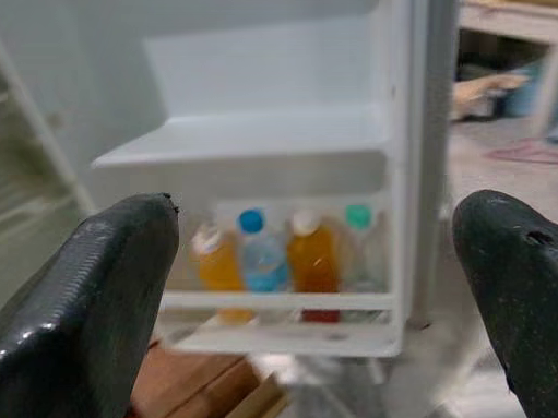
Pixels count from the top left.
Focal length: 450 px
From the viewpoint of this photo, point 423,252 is 50.0 cm away.
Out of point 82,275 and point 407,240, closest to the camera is point 82,275.
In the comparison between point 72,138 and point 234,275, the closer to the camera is point 72,138.
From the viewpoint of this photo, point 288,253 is 56.0 cm away.
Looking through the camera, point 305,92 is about 45.6 cm away.
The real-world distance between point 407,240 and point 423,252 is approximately 2.7 cm.
